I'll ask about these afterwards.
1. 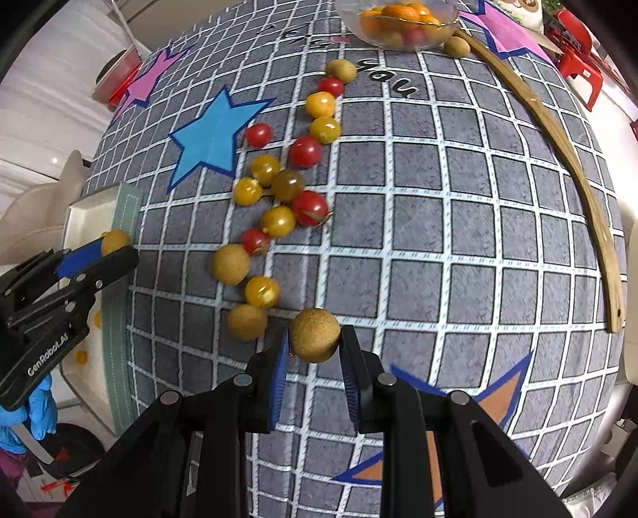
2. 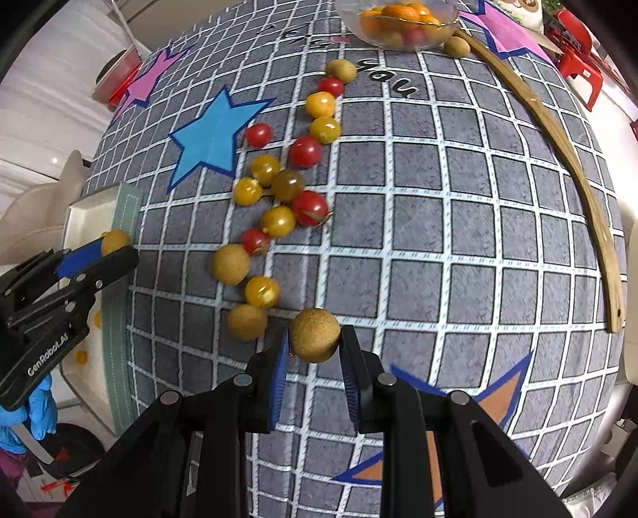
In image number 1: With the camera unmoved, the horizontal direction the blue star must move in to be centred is right.
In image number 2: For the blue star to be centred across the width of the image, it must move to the right.
